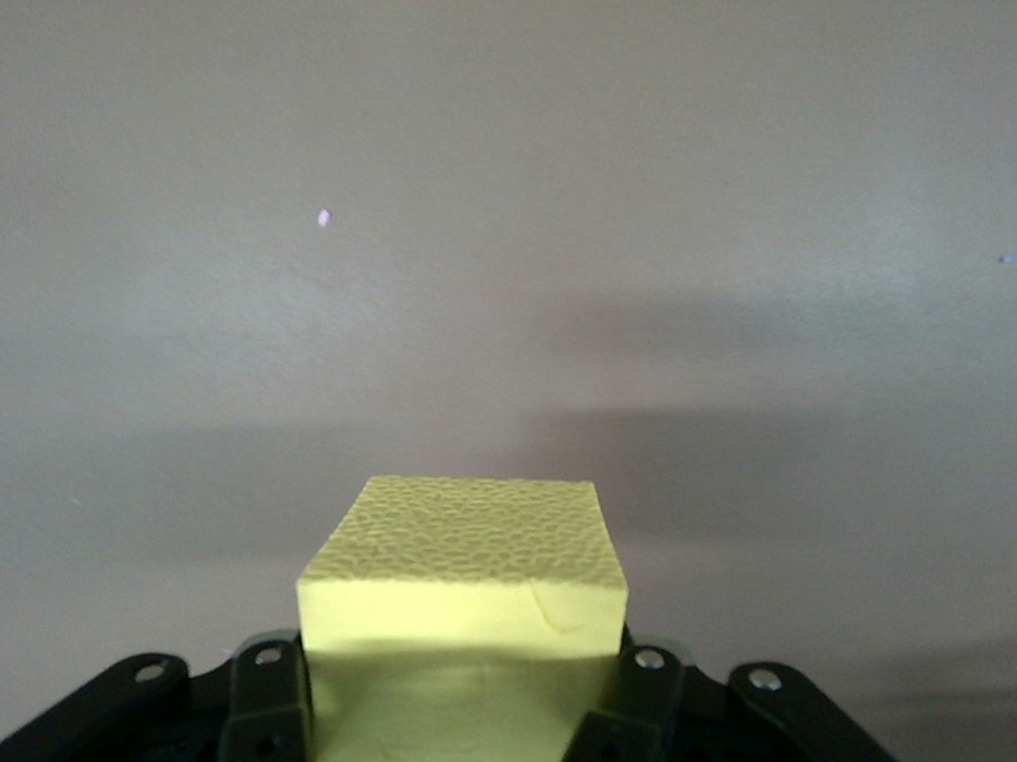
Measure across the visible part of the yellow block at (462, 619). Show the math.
Actual size ≈ 5.7 cm
Opposite edges: (301, 619), (623, 619)
Size in pixels = 623 − 301 = 322 px
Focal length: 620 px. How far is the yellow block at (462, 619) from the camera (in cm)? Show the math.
Distance = focal length × actual size ÷ size in pixels = 620 × 5.7 ÷ 322 = 11.0 cm
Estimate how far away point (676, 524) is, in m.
0.339
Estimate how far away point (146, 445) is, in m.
0.331
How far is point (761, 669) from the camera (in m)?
0.109
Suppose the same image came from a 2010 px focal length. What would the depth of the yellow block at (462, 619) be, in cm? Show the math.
Distance = focal length × actual size ÷ size in pixels = 2010 × 5.7 ÷ 322 = 35.6 cm
